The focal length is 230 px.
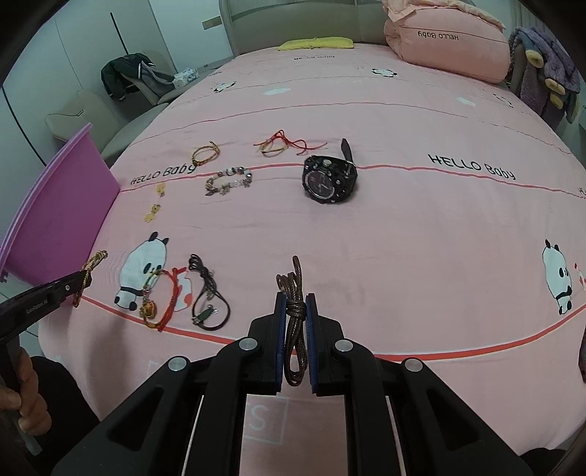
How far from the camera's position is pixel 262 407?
15.4 cm

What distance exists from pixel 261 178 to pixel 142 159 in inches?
15.55

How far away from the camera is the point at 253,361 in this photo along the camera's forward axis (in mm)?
70

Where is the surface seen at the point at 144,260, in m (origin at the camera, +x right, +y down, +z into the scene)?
(-0.209, 0.014, 0.265)

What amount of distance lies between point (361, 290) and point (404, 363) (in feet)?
0.452

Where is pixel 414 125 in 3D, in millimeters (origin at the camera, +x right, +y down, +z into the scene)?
(232, -242, 343)

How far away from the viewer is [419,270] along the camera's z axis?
0.647 ft

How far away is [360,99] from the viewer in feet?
1.401

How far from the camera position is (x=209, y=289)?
0.222 metres

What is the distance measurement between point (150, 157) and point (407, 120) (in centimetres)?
59.4

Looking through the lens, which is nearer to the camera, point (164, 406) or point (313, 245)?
point (164, 406)

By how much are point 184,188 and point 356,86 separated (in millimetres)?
521

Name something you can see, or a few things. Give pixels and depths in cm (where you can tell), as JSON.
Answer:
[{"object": "black watch", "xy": [329, 179], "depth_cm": 24.3}, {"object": "brown cord bracelet", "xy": [295, 293]}, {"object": "pink bedspread", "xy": [421, 237], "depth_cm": 21.6}, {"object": "pink pillow", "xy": [447, 41]}, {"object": "bead bracelet", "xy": [228, 179]}, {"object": "dark cord", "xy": [208, 296]}]

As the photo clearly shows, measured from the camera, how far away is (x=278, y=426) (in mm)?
143

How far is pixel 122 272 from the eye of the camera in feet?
0.857

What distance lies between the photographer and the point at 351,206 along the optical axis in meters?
0.256

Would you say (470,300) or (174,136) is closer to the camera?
(470,300)

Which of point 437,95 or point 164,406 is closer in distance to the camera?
point 164,406
